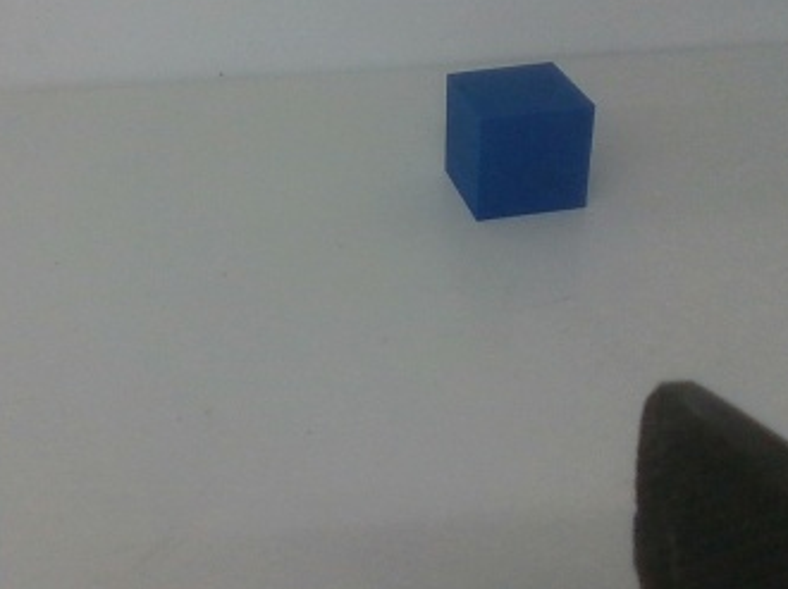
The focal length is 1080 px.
1. How far are the tips of the gripper jaws from the blue cube near (519, 113)?
About 35.9 cm from the blue cube near (519, 113).
